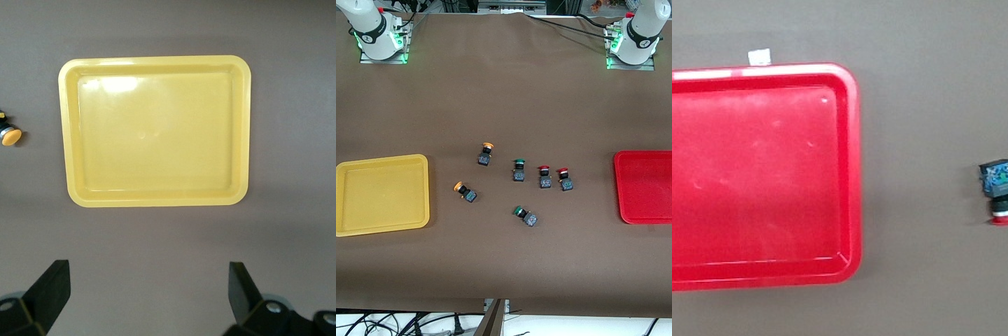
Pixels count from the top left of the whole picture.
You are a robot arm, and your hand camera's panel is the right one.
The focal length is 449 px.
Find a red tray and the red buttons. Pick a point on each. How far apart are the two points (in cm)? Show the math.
Red tray: pixel (716, 169), depth ≈ 55.1 cm
Red buttons: pixel (1002, 189), depth ≈ 53.5 cm
Gap in the image plane ≈ 34.7 cm
Depth gap = 55.1 - 53.5 = 1.6 cm
Total distance = √(gap in the image plane² + depth gap²) = √(34.7² + 1.6²) = 34.7 cm
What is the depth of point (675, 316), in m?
0.59
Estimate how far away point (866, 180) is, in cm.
55.8
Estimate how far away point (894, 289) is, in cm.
59.0
